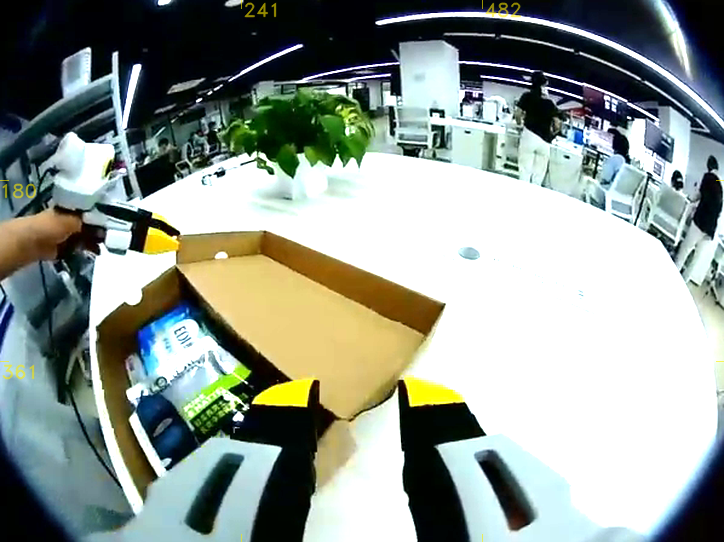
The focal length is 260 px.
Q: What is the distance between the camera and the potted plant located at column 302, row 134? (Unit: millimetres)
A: 507 millimetres
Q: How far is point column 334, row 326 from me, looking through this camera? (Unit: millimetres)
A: 240 millimetres
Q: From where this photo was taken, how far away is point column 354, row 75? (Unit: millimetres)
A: 4841 millimetres
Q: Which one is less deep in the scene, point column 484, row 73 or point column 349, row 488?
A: point column 349, row 488
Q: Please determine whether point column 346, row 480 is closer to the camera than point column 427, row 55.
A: yes
